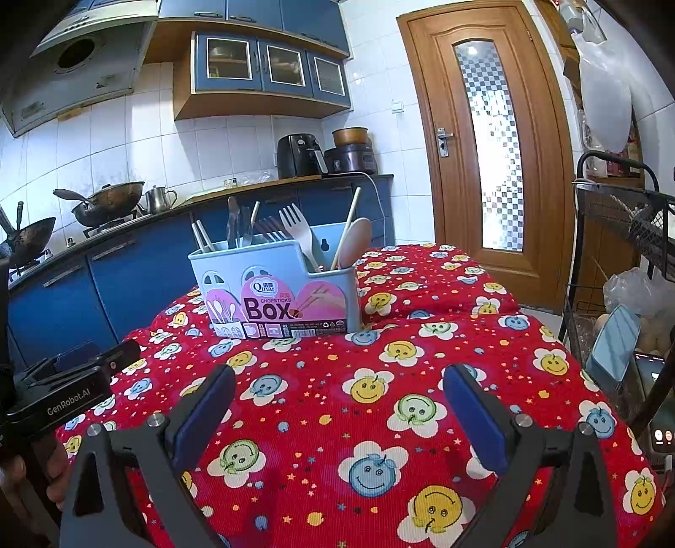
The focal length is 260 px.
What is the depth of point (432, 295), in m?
0.317
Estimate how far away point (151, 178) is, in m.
0.930
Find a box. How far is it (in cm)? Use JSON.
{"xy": [278, 291], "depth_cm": 26.0}
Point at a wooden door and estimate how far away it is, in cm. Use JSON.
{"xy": [485, 143], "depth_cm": 107.6}
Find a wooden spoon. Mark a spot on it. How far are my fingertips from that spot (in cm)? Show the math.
Where the fingertips would meet: at (340, 364), depth: about 12.9 cm
Wooden spoon: at (356, 242), depth: about 22.2 cm
Ahead = object depth - fingertip depth = 22.2 - 12.9 = 9.3 cm
Right of the fingertips: about 1.5 cm
Down from the fingertips: about -8.0 cm
Distance = sqrt(ahead^2 + right^2 + down^2) = sqrt(9.3^2 + 1.5^2 + (-8.0)^2) = 12.4 cm
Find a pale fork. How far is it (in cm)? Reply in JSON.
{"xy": [297, 229], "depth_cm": 29.4}
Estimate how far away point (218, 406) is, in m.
0.087
